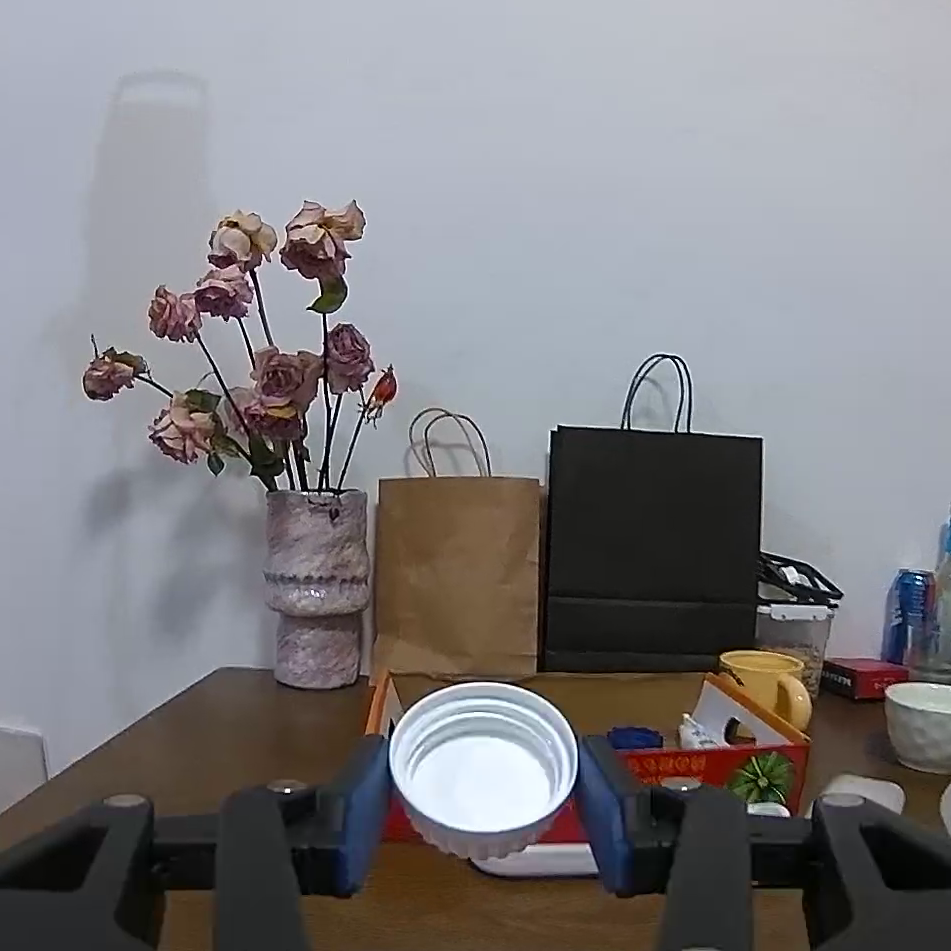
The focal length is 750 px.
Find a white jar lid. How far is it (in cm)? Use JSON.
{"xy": [483, 769], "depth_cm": 15.1}
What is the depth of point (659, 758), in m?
0.50
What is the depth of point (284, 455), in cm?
85.3
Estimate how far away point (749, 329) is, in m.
0.93
